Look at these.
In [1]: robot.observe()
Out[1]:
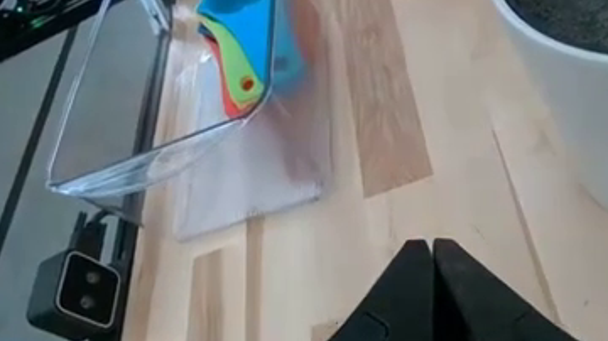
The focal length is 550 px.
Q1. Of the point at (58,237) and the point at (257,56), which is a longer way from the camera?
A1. point at (58,237)

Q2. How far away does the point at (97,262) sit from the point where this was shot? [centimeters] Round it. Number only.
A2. 39

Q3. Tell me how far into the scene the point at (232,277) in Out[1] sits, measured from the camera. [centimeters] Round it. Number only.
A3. 37

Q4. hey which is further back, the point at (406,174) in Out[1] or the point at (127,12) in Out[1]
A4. point at (127,12) in Out[1]

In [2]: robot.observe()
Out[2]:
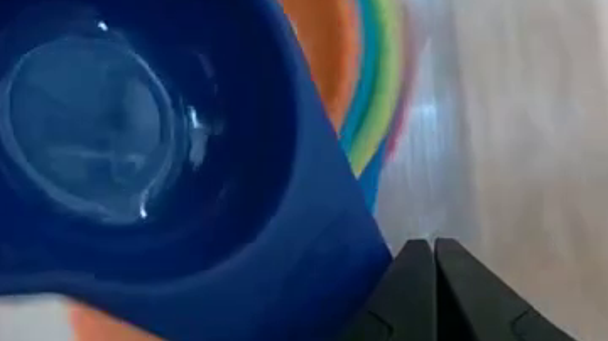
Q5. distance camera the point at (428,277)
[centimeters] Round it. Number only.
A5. 9

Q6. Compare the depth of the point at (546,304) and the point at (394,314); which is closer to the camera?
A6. point at (394,314)

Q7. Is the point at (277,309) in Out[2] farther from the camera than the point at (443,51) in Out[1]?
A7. No

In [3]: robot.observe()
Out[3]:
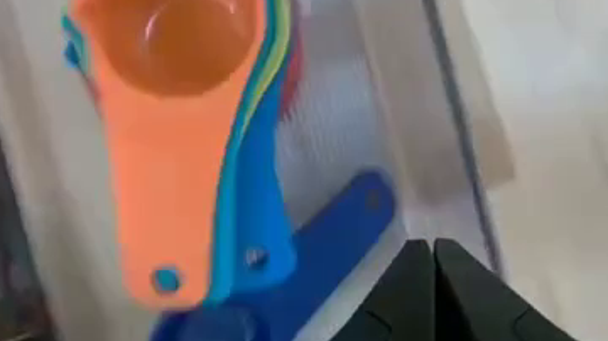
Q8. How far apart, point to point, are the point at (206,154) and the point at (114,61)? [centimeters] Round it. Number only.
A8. 5

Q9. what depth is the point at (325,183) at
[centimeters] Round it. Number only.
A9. 26

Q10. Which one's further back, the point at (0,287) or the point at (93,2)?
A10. point at (0,287)

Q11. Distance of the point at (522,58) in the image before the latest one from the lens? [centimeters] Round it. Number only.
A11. 17

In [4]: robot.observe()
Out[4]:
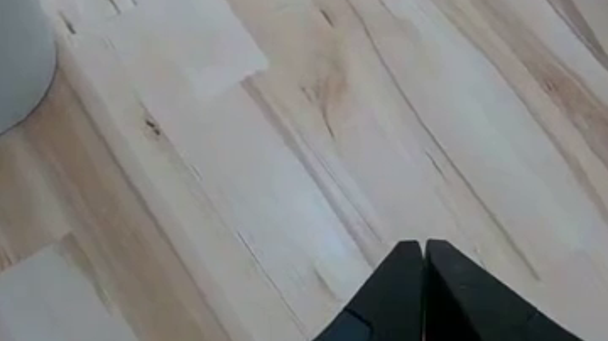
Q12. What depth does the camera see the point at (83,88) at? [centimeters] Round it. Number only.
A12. 31

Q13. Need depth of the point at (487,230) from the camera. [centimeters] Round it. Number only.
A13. 29

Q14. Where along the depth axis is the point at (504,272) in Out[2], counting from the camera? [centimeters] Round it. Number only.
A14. 17

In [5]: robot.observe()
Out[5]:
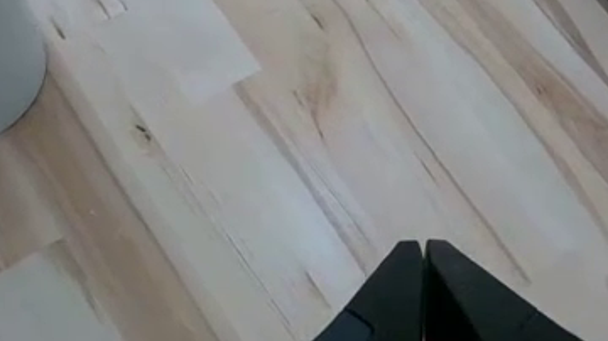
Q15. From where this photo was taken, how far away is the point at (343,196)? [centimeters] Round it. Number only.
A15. 29

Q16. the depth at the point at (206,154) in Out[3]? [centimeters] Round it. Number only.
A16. 19

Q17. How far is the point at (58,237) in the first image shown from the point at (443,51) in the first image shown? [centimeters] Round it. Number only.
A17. 182

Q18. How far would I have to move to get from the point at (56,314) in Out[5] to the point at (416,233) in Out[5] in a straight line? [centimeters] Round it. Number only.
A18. 18

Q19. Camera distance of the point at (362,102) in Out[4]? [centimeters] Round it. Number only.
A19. 31

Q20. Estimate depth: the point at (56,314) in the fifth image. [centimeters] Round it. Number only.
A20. 27

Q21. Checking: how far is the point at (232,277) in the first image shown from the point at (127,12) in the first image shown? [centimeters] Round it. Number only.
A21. 31

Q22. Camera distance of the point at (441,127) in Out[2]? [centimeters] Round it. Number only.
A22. 17

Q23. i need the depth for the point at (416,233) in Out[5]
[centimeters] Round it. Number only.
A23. 29

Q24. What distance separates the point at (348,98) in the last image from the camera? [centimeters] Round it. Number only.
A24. 32

